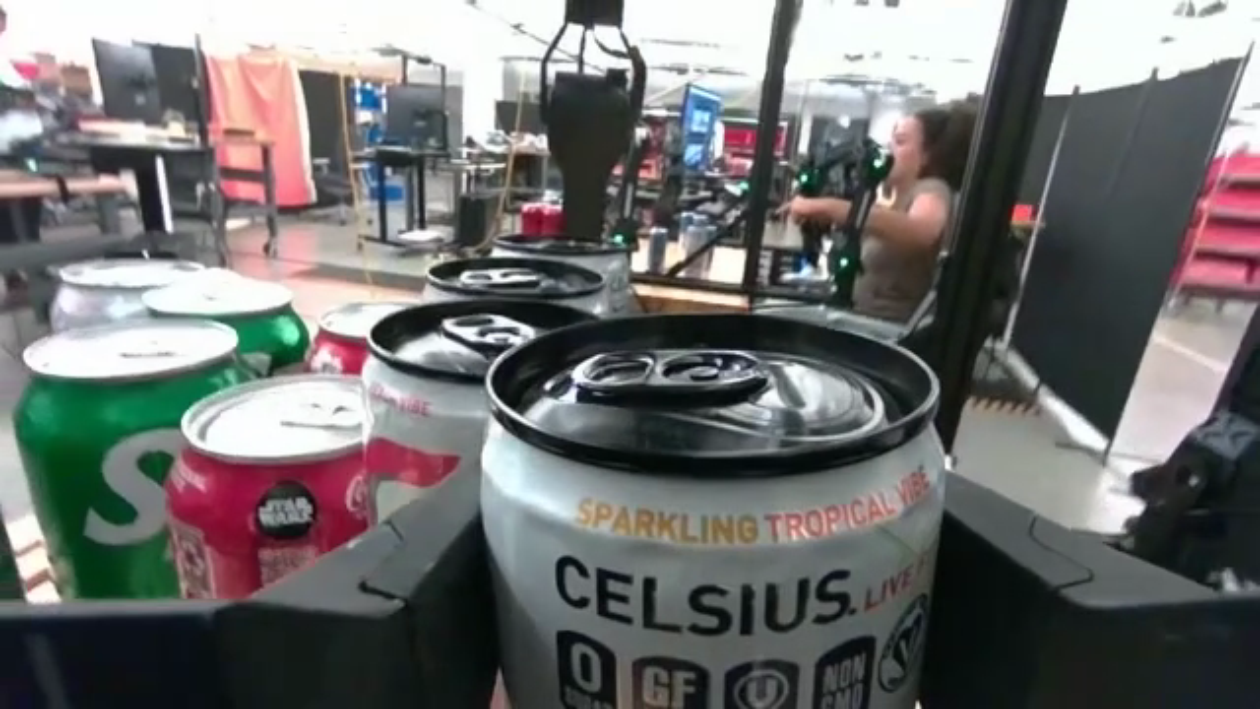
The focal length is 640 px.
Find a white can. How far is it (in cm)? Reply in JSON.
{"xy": [713, 530], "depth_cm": 6.3}
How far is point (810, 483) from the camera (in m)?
0.06
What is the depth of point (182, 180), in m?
4.15
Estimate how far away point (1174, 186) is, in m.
2.60
